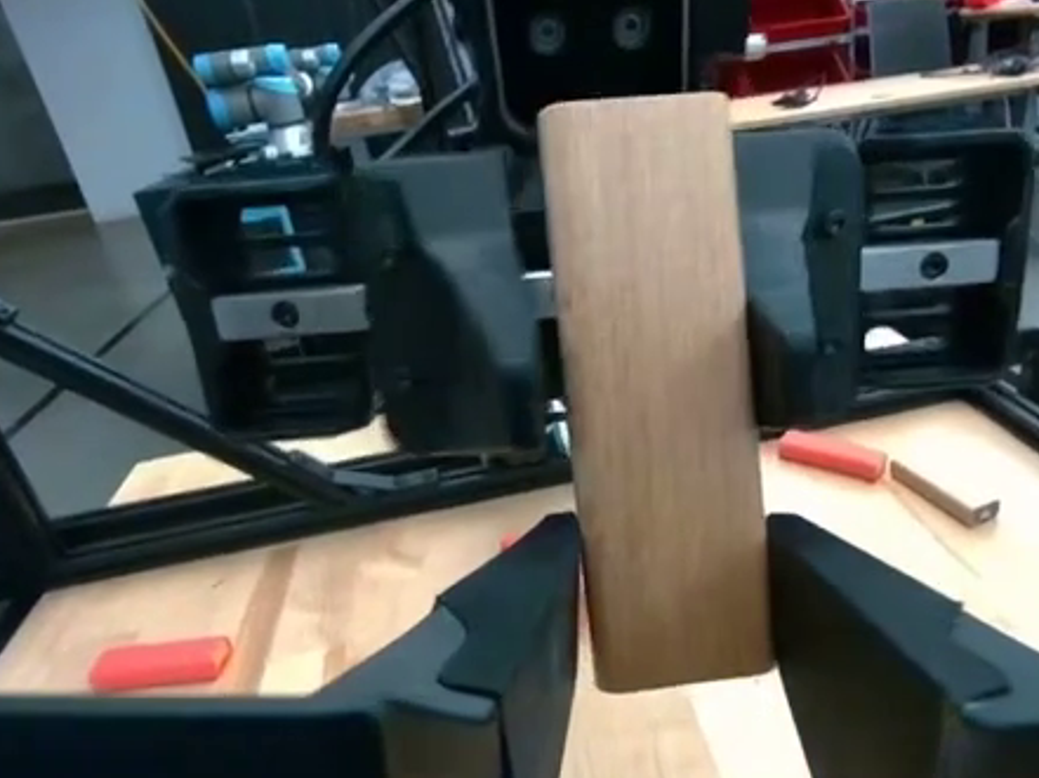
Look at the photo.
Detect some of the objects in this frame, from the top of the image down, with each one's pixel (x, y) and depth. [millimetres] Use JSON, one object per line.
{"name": "red block", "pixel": [832, 453], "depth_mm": 549}
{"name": "red block", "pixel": [201, 658], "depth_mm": 441}

